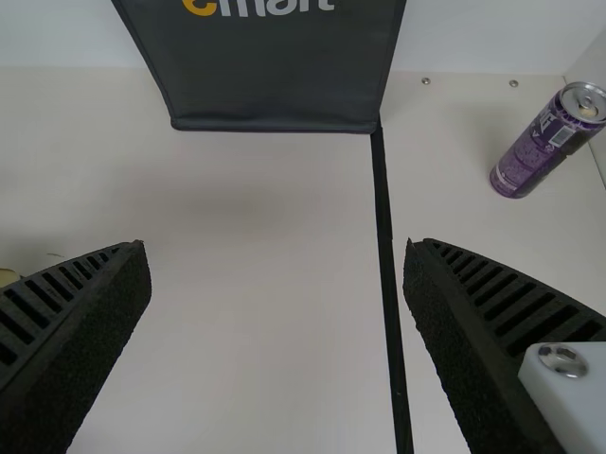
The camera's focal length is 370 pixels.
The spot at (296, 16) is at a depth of 37.2 cm.
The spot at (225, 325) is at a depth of 42.1 cm.
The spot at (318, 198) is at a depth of 49.1 cm.
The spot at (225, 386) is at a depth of 39.5 cm.
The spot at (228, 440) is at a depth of 37.4 cm.
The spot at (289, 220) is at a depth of 47.7 cm.
